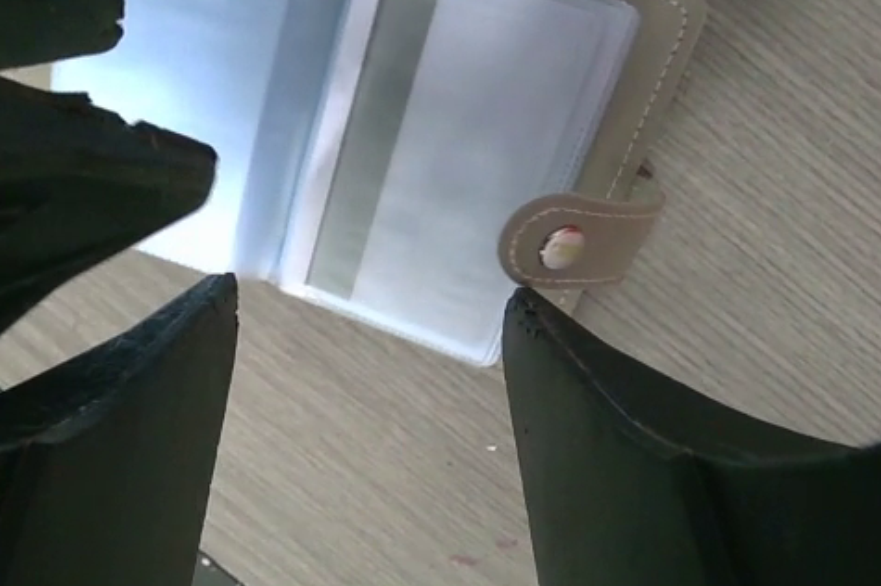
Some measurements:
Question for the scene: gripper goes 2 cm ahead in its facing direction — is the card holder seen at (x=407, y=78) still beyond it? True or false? true
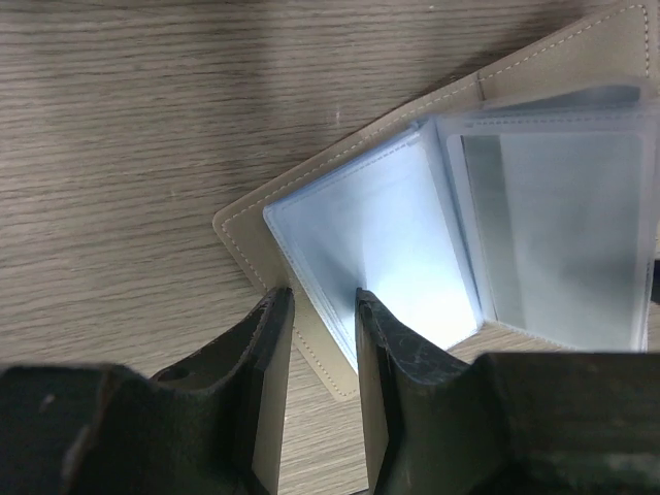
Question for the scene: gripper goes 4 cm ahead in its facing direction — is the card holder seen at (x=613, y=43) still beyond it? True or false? true
